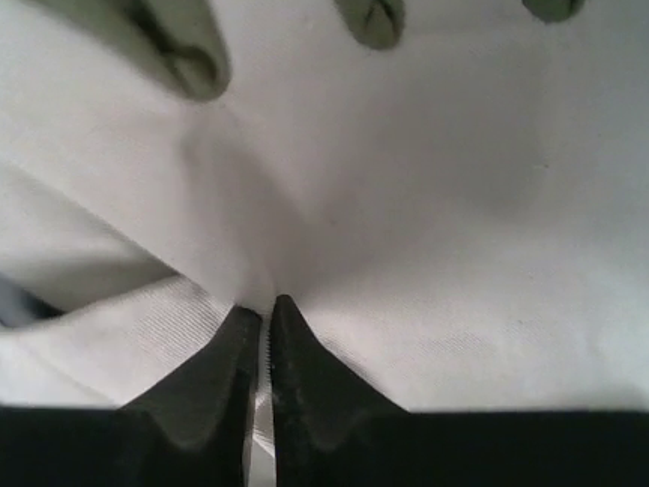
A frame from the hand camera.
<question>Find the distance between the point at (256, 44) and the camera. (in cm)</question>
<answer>Around 12.2 cm.</answer>
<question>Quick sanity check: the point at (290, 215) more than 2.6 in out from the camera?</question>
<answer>Yes.</answer>
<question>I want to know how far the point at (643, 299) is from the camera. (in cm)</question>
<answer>Depth: 16.4 cm.</answer>
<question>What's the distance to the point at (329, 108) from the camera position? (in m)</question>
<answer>Somewhere near 0.131 m.</answer>
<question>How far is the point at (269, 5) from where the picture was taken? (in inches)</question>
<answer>Around 4.7 in.</answer>
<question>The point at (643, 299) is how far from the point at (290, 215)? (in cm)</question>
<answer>Somewhere around 9.8 cm.</answer>
